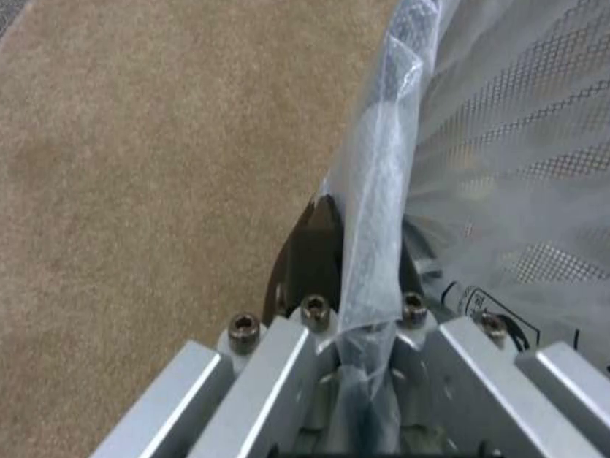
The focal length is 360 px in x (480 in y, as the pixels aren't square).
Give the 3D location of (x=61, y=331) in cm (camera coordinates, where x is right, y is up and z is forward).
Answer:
(-22.5, -7.1, 32.6)

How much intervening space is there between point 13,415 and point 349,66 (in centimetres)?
46.8

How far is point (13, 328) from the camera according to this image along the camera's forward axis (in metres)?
0.318

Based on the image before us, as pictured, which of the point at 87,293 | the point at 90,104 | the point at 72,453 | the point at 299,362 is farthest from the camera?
the point at 90,104

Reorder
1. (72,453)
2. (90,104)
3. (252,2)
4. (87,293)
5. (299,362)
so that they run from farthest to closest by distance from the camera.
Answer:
1. (252,2)
2. (90,104)
3. (87,293)
4. (72,453)
5. (299,362)

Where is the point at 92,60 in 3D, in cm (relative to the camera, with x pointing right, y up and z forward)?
(-24.9, 14.8, 41.2)

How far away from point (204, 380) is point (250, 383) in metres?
0.011

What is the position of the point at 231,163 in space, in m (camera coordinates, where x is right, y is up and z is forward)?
(-0.085, 0.058, 0.414)

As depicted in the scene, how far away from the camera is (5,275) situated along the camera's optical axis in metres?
0.329

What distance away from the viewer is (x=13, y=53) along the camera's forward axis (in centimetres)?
39.4

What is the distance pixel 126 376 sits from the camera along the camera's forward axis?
1.077 feet

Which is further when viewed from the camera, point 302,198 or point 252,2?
point 252,2

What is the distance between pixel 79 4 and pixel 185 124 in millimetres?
180

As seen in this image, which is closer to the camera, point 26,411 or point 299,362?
point 299,362

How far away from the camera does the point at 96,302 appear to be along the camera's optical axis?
1.114 feet

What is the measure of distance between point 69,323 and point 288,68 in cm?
33.2

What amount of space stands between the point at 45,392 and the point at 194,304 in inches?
5.36

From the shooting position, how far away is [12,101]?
0.377 metres

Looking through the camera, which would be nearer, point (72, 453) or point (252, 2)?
point (72, 453)

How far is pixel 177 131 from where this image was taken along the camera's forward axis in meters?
0.410

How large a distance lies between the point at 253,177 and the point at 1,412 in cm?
28.0

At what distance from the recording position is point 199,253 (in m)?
0.376

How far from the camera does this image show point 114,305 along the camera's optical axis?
34.2 cm
